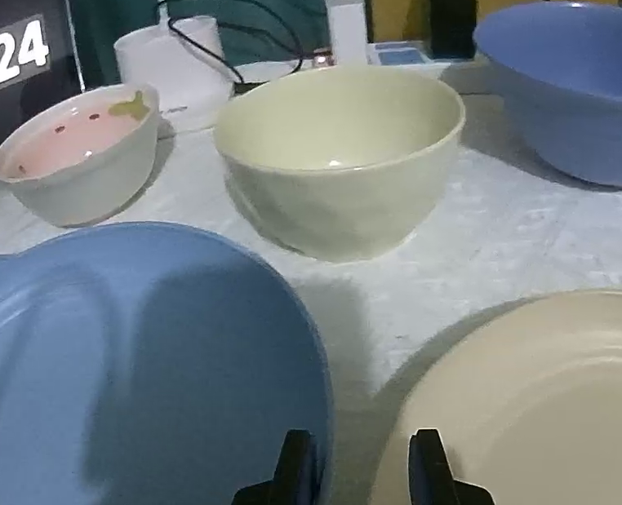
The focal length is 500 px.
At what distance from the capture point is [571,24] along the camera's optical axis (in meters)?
0.295

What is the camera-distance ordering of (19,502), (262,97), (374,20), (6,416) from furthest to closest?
1. (374,20)
2. (262,97)
3. (6,416)
4. (19,502)

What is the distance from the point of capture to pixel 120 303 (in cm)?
19.7

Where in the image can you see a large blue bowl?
[605,90]

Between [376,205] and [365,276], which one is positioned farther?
[365,276]

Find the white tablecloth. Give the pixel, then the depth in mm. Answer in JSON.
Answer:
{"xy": [572, 236], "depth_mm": 243}

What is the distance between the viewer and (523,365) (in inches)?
7.18

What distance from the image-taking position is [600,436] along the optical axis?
158 mm

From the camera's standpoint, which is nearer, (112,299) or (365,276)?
(112,299)

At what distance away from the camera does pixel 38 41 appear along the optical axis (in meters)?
0.383

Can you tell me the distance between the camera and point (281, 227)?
0.766 ft

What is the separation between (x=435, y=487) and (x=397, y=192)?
139 millimetres

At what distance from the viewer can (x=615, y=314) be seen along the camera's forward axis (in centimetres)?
17.8

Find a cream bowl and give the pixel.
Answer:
(339,163)

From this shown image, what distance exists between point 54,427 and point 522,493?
0.570 ft

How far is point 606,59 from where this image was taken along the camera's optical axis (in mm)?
296

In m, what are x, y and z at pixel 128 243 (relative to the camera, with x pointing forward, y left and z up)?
(0.199, 0.075, 0.005)

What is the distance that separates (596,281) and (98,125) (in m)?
0.342

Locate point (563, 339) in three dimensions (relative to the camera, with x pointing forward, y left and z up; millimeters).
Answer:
(186, -103, -34)

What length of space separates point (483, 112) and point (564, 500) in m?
0.290
